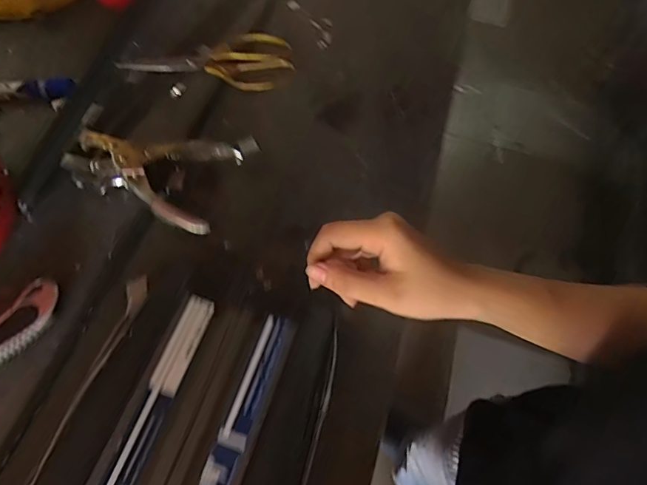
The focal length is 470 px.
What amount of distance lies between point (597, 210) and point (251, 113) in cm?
165.5

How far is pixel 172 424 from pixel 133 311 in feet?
0.344

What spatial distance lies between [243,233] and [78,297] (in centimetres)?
15.1

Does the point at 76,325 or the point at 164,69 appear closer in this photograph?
the point at 76,325

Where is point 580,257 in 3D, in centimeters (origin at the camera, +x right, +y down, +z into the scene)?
(98.6, 5.8, 179.7)

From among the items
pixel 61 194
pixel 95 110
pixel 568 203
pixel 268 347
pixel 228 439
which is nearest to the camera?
pixel 228 439

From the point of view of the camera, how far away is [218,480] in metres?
0.324

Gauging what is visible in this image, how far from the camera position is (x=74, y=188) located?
438mm

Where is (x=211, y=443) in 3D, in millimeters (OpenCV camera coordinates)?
(-80, 143, 334)

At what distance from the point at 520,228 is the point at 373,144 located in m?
1.508

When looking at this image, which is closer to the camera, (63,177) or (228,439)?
(228,439)

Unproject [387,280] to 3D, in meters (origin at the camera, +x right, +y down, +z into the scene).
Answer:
(0.043, 0.026, 0.321)

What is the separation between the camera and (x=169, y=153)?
0.465 meters

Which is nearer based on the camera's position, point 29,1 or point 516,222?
point 29,1

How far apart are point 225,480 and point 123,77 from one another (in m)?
0.417

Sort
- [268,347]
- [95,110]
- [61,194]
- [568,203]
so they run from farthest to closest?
[568,203], [95,110], [61,194], [268,347]

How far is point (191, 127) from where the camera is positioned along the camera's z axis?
0.508 m

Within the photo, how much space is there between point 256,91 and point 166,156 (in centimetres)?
13.6

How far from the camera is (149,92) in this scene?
512 millimetres

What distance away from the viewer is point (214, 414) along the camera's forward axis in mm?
346

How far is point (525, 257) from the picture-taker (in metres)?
1.852

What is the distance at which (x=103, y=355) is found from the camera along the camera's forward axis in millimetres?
375

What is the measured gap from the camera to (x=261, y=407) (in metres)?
0.353
